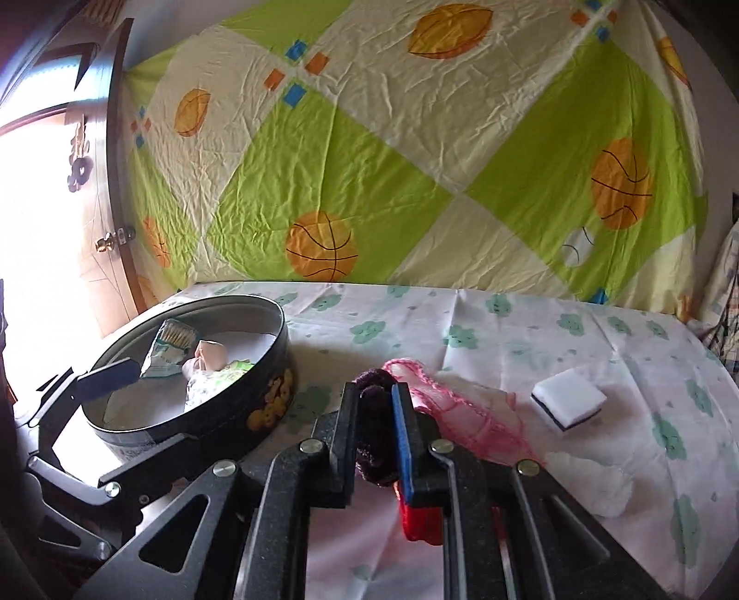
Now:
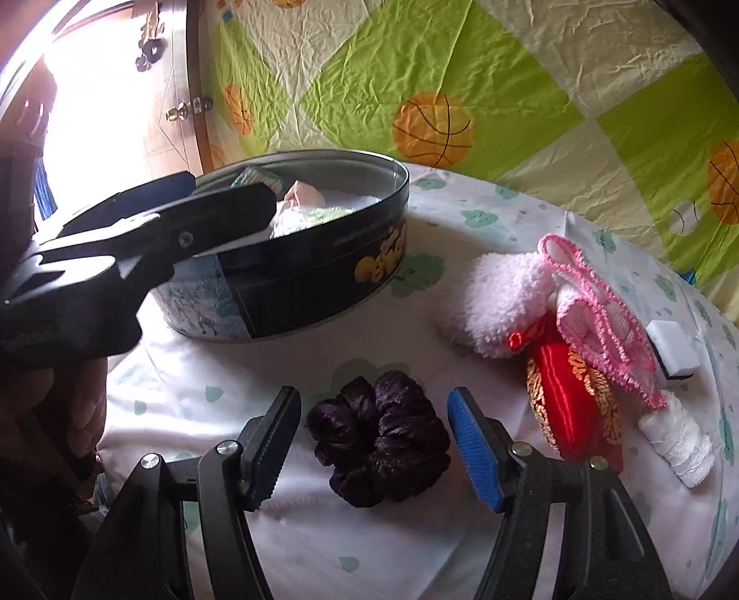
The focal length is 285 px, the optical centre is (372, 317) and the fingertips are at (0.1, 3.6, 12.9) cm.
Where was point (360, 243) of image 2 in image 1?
[248, 402]
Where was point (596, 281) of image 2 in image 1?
[439, 390]
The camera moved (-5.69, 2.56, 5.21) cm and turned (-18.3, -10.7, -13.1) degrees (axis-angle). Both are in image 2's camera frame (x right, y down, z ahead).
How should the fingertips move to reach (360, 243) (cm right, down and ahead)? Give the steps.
Same point in image 1: (248, 402)
Lens distortion: too large to triangulate
Depth ≈ 16.9 cm
Right of the camera = (x - centre x) × depth / focal length = (360 - 372) × 16.9 / 285 = -0.7 cm
Down from the camera = (y - centre y) × depth / focal length = (243 - 317) × 16.9 / 285 = -4.4 cm
Offset = (right, down, depth) - fingertips = (-0.7, -4.4, 16.9) - (0.1, 3.6, 12.9) = (-0.8, -8.0, 4.0) cm
Would closing now pinch that exact spot? no
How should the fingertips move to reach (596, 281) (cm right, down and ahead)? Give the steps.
Same point in image 1: (439, 390)
Lens distortion: too large to triangulate
Depth ≈ 11.4 cm
Right of the camera ≈ 11.7 cm
Down from the camera ≈ -1.9 cm
Offset = (right, down, depth) - fingertips = (11.7, -1.9, 11.4) - (0.1, 3.6, 12.9) = (11.6, -5.5, -1.5) cm
Would closing now pinch that exact spot? no
